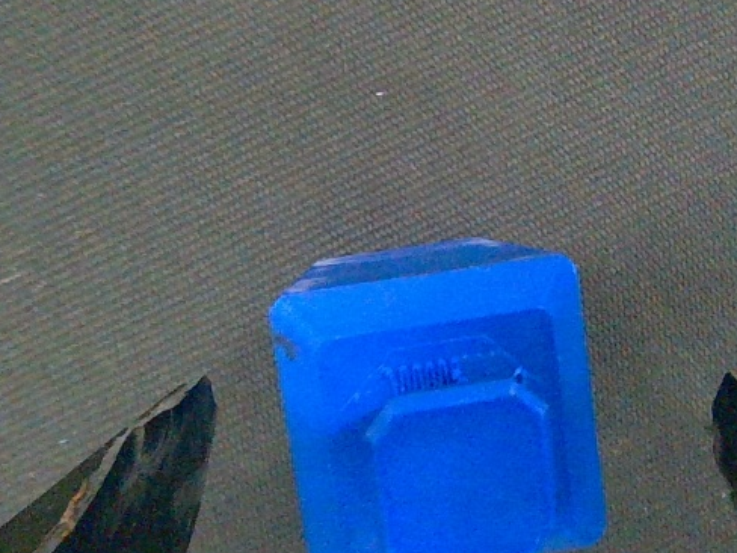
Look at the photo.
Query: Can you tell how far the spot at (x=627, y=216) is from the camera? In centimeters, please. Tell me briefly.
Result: It's about 16.1 cm away.
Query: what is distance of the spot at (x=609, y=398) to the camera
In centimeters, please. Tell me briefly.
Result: 16.5 cm or so.
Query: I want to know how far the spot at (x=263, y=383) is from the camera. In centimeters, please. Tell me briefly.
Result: Depth: 16.7 cm.
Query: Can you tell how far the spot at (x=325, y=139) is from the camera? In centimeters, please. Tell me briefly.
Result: Somewhere near 16.0 cm.
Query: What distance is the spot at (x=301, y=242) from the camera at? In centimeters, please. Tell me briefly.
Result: 16.2 cm or so.
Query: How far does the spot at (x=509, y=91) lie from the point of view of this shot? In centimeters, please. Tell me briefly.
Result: The camera is 15.9 cm from the spot at (x=509, y=91).
